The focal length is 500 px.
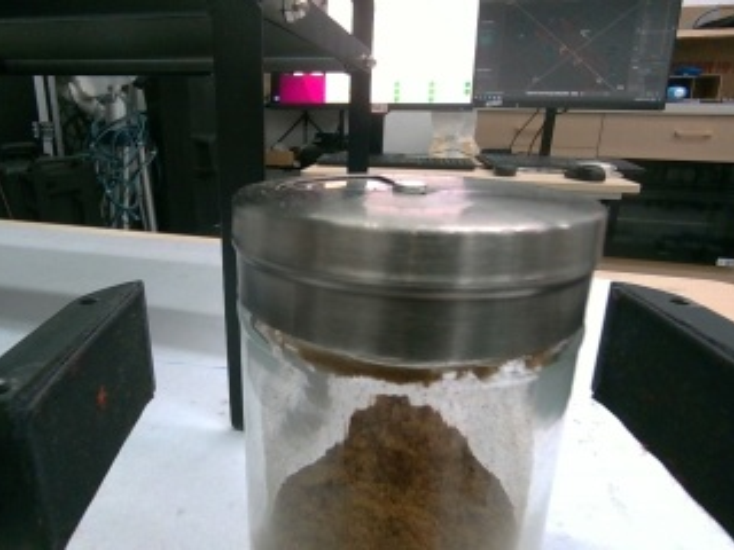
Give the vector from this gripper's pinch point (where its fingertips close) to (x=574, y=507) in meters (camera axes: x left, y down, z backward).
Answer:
(-0.062, 0.063, -0.041)

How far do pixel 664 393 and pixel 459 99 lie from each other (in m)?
1.488

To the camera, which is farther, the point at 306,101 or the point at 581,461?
the point at 306,101

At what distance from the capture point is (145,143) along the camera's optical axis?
90.34 inches

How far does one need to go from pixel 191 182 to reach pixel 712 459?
2.546m

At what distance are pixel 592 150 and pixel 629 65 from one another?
911 millimetres

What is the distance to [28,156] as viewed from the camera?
188.5cm

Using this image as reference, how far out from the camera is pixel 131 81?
2.410 meters

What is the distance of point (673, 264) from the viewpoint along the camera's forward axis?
94.00 inches

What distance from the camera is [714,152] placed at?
2.181 metres

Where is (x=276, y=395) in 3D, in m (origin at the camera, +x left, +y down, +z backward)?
(0.012, 0.015, -0.062)

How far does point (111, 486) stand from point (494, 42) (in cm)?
154.6

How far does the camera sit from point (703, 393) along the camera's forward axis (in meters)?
0.074

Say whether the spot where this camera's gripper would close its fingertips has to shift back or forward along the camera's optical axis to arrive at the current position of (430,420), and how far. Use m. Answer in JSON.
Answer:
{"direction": "back", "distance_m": 0.056}

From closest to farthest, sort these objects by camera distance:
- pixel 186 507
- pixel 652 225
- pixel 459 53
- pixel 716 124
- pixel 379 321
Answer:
pixel 379 321
pixel 186 507
pixel 459 53
pixel 716 124
pixel 652 225

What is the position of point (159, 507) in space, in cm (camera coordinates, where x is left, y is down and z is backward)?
(6.1, 6.8, -14.1)

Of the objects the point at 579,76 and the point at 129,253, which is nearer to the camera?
the point at 129,253

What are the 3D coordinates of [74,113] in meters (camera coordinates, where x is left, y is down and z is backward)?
(1.472, -0.815, -2.380)

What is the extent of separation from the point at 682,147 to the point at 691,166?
13.6 cm

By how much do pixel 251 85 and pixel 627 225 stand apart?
8.454 ft

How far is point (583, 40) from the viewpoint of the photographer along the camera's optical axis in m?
1.412

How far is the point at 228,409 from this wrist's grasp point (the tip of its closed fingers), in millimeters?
106

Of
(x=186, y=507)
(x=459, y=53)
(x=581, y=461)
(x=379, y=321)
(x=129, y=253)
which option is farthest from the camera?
(x=459, y=53)

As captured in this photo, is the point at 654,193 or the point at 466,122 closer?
the point at 466,122

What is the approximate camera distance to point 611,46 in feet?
4.610

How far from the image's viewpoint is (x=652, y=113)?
2184mm

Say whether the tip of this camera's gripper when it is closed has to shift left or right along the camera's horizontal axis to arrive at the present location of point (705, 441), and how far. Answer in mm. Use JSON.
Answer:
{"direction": "right", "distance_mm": 48}
